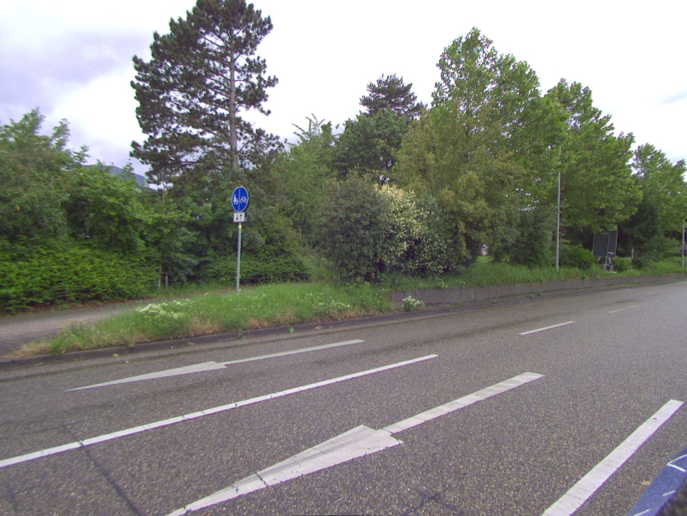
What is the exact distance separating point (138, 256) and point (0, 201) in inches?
167

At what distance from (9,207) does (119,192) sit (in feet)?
9.15

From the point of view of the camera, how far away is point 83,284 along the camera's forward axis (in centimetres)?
1197

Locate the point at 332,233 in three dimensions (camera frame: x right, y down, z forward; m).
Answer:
(-0.32, -0.68, 12.44)

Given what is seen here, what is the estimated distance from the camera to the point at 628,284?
26.0 meters

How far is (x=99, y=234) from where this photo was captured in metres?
13.0

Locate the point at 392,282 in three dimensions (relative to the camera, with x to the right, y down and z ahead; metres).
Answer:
(1.46, 0.70, 12.85)

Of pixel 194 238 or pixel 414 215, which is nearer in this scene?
pixel 414 215

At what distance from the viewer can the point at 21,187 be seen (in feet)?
34.2

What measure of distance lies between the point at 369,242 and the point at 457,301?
3.76 m

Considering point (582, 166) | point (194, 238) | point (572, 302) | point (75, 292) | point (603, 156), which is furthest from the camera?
point (603, 156)

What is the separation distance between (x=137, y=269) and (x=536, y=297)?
14.9 meters

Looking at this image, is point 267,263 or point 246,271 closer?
point 246,271

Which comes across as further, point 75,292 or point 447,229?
point 447,229

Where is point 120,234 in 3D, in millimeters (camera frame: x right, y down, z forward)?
(-6757, -686, 12845)

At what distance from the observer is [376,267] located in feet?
43.2

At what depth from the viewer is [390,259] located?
41.9ft

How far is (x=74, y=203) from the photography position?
41.8 feet

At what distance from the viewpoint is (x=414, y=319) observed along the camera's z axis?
11.4 meters

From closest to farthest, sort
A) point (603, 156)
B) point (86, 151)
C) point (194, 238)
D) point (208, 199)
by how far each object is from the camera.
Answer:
point (86, 151), point (194, 238), point (208, 199), point (603, 156)

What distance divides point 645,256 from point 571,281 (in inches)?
786

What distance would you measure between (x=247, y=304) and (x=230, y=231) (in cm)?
974

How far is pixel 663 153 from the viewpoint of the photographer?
123ft
